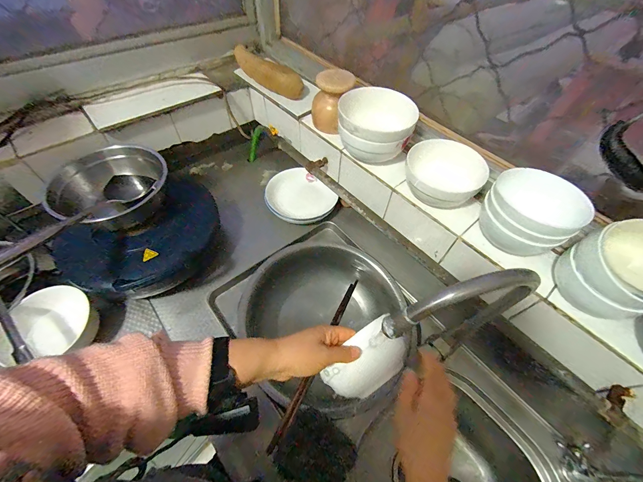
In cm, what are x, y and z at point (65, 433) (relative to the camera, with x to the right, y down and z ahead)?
(-20.2, 15.2, 22.0)

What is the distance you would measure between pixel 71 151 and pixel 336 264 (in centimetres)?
65.2

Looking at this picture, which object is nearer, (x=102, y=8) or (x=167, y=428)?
(x=167, y=428)

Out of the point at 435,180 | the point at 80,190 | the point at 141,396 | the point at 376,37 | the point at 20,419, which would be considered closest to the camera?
the point at 20,419

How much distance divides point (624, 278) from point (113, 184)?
919mm

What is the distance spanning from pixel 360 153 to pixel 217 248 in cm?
39.4

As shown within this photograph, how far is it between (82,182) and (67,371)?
505 mm

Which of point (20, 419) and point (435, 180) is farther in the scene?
point (435, 180)

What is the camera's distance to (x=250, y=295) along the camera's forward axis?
62.8 cm

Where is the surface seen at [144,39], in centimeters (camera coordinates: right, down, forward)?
(-41.9, -47.7, 65.8)

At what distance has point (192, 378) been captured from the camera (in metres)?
0.28

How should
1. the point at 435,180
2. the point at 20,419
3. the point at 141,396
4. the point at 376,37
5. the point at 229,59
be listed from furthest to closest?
the point at 229,59
the point at 376,37
the point at 435,180
the point at 141,396
the point at 20,419

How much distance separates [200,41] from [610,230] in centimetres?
95.1

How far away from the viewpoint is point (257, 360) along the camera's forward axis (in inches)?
12.46

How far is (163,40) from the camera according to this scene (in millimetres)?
686

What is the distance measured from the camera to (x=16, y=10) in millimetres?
573

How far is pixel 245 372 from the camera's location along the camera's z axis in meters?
0.31

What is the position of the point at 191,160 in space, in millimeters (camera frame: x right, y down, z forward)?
(-387, -238, 825)

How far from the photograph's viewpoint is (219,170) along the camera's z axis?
871mm

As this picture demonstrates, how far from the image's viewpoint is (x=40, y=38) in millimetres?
661

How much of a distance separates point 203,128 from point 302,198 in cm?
34.2

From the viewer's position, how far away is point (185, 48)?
730 mm

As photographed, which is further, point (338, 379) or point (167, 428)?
point (338, 379)
